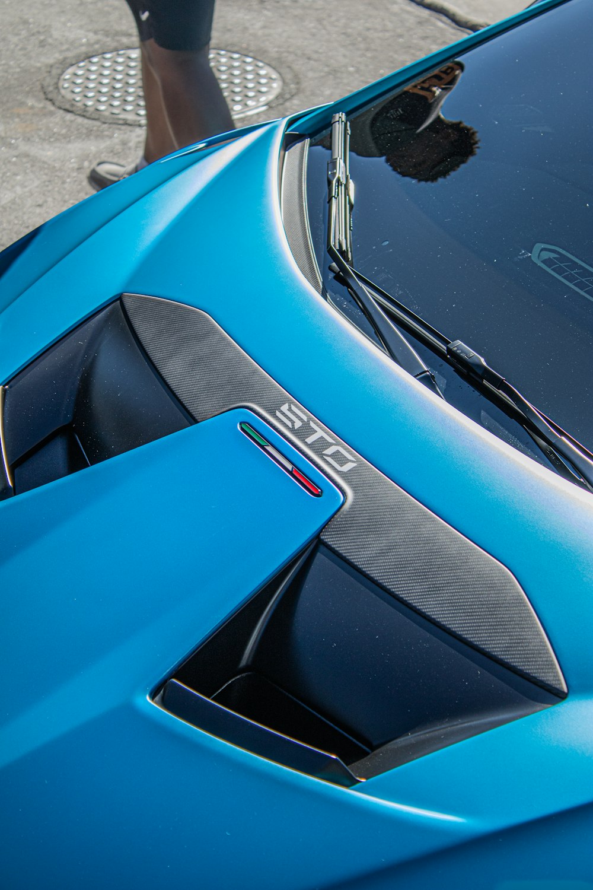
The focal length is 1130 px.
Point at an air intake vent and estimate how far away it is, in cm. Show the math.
Position in the image: (341, 677)
Opposite edges: (181, 667), (555, 699)
Size in pixels = √((555 - 181)² + (699 - 667)²) = 375 px
Real size ≈ 48.8 cm
Distance = focal length × real size / size in pixels = 1130 × 48.8 / 375 = 147.1 cm
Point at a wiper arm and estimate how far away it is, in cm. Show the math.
Position in the image: (343, 256)
Opposite edges: (332, 117), (439, 395)
Size in pixels = √((439 - 332)² + (395 - 117)²) = 298 px
Real size ≈ 47.0 cm
Distance = focal length × real size / size in pixels = 1130 × 47.0 / 298 = 178.2 cm
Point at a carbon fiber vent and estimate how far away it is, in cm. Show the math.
Position in the image: (372, 498)
Opposite edges: (126, 295), (564, 683)
Size in pixels = √((564 - 126)² + (683 - 295)²) = 585 px
Real size ≈ 78.2 cm
Distance = focal length × real size / size in pixels = 1130 × 78.2 / 585 = 151.1 cm
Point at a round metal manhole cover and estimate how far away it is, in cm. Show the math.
Position in the image: (126, 92)
Opposite edges: (58, 87), (280, 82)
Size in pixels = √((280 - 58)² + (87 - 82)²) = 222 px
Real size ≈ 70.1 cm
Distance = focal length × real size / size in pixels = 1130 × 70.1 / 222 = 356.8 cm
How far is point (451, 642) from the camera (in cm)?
145.2
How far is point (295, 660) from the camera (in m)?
1.499
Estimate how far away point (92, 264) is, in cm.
186.1
